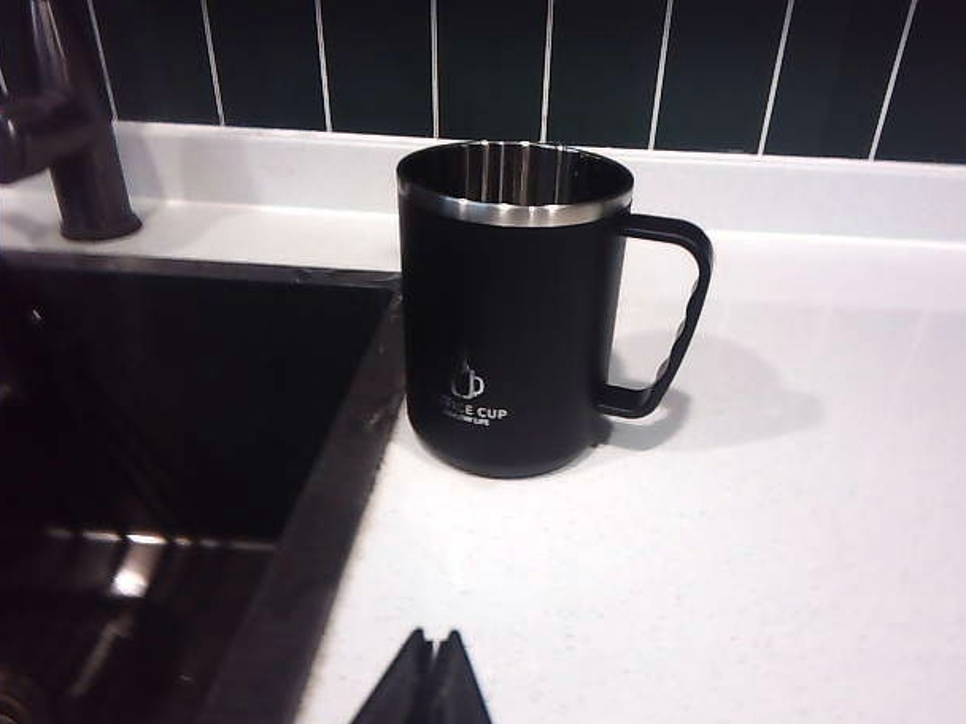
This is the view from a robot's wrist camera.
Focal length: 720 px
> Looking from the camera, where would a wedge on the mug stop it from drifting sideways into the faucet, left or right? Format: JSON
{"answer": "left"}
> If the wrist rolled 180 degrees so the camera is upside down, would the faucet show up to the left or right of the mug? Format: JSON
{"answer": "right"}
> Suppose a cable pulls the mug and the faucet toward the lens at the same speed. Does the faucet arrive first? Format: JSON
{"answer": "no"}
